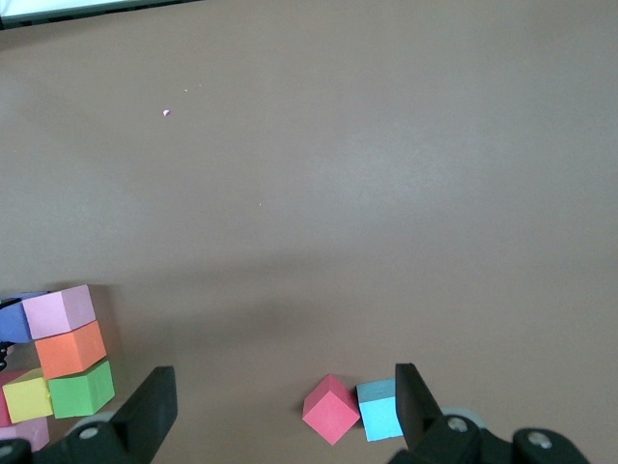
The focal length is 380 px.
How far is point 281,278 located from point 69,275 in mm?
342

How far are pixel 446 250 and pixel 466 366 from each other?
0.600ft

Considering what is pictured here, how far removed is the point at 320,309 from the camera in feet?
1.896

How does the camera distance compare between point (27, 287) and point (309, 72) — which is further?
point (27, 287)

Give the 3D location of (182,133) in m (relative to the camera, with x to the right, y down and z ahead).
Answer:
(-0.198, -0.153, 0.571)

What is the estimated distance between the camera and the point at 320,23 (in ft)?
1.808

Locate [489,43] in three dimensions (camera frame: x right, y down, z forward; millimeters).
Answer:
(260, -277, 542)

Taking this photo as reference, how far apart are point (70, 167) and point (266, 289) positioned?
0.363m

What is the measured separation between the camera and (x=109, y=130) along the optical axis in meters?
0.576

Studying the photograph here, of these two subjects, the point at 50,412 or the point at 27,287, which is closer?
the point at 50,412

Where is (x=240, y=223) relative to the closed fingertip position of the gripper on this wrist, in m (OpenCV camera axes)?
(-0.097, -0.075, 0.413)

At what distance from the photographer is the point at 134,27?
564mm

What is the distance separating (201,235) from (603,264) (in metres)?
0.611

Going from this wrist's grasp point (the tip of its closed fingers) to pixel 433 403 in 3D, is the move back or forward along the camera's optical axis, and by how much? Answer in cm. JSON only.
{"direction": "back", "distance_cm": 4.6}

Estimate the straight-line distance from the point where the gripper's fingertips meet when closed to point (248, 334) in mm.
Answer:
442

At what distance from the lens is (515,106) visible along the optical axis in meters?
0.546

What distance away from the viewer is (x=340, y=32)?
0.551 m

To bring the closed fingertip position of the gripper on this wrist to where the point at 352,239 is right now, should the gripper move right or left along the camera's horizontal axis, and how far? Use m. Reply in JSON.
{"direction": "right", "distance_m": 0.074}

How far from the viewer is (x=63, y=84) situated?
0.575m

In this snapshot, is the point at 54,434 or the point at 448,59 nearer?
the point at 448,59

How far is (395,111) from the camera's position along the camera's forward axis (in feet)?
1.820

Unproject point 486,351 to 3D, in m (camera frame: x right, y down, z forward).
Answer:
(0.268, 0.181, 0.570)

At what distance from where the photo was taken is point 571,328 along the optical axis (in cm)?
56.2

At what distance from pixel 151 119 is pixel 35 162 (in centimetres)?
20.0

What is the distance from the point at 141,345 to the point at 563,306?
0.658 meters
